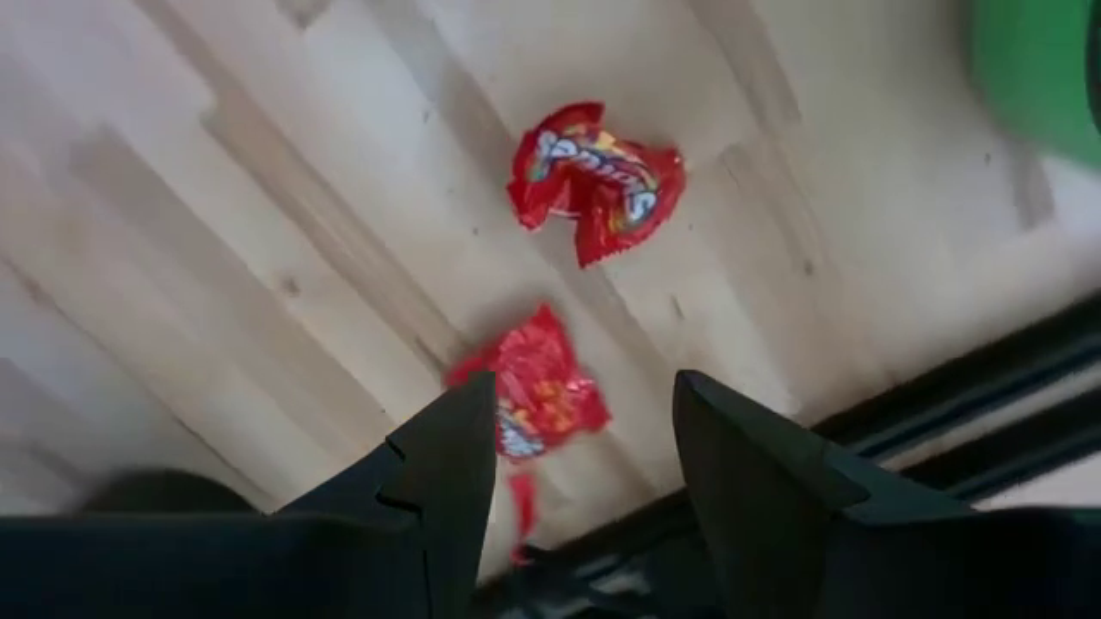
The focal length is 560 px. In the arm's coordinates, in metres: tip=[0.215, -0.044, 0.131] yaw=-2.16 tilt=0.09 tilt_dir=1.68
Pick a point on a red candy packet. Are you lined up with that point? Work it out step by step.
Red candy packet: at (597, 179)
Spot straight below the gripper: (596, 225)
Offset right in the image ≈ -0.001 m
Offset up in the image ≈ 0.017 m
Image right, in the arm's axes = (cos(yaw), sin(yaw)) = (cos(-2.16), sin(-2.16)) = (-0.556, -0.831)
Image up, in the arm's axes = (-sin(yaw), cos(yaw)) = (0.831, -0.556)
Move = offset right × image right + offset up × image up = -0.001 × (-0.556, -0.831) + 0.017 × (0.831, -0.556) = (0.015, -0.009) m
Goal = tip + move = (0.215, -0.044) + (0.015, -0.009) = (0.230, -0.053) m
Length of the move = √(0.015² + (-0.009)²) = 0.017 m
Lined up (within 0.02 m)? 0.017 < 0.02, so yes
